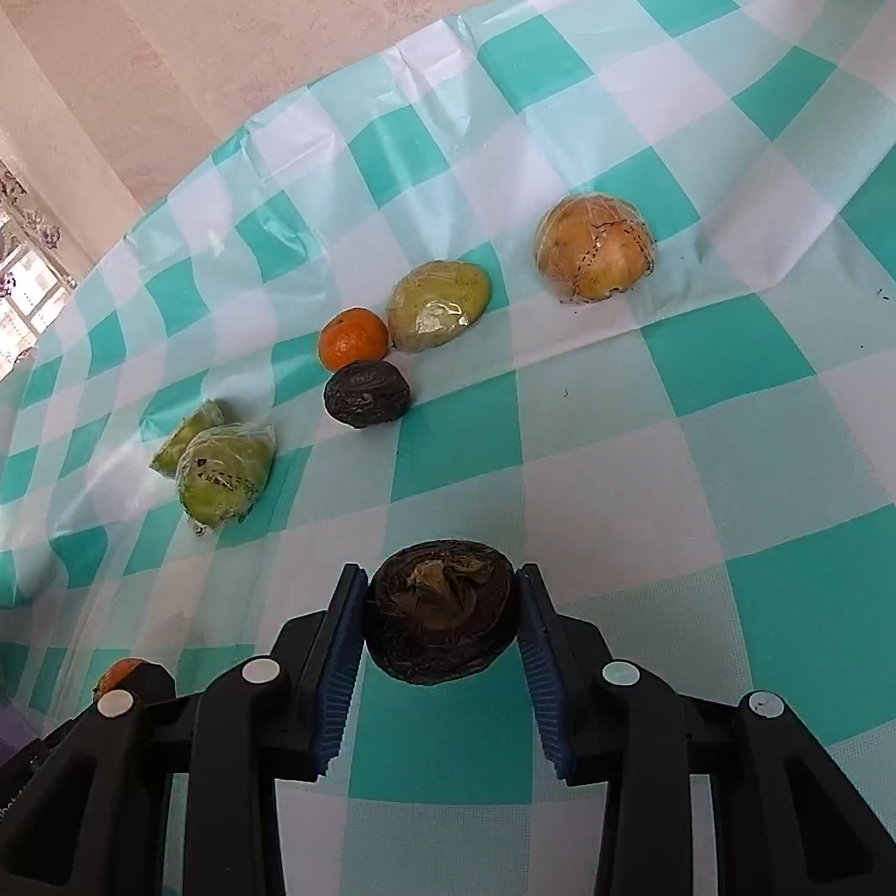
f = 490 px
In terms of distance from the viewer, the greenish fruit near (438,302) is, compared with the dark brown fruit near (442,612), farther.
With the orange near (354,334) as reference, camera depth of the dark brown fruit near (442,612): closer.
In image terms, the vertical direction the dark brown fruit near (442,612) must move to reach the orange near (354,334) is up.
